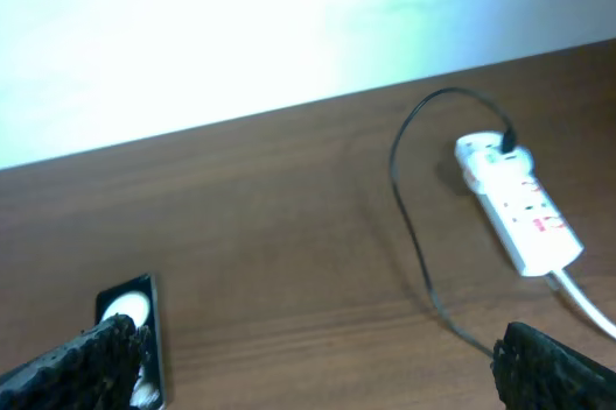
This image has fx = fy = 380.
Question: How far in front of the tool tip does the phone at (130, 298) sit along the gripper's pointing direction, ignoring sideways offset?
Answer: ~0.286 m

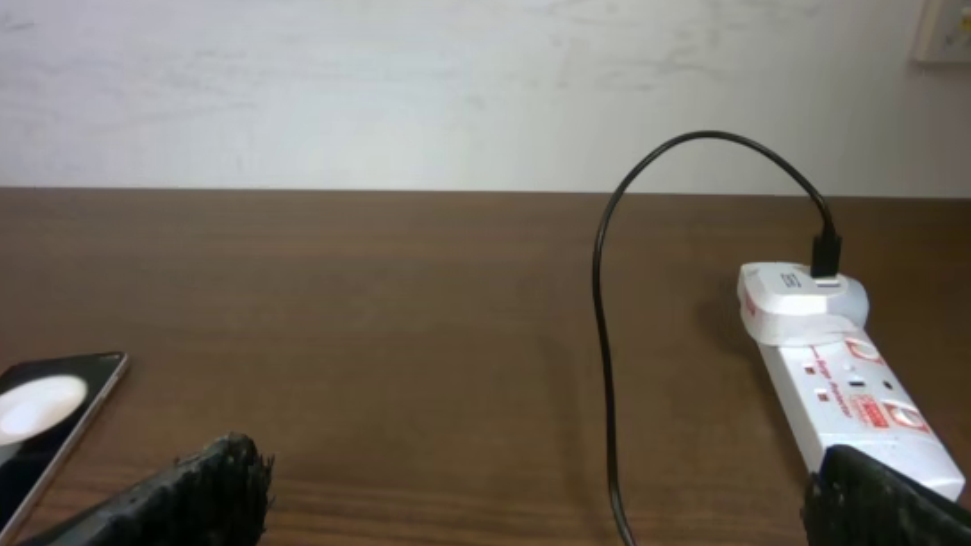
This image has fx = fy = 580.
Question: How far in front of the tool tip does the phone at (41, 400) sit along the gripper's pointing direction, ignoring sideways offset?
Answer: ~0.204 m

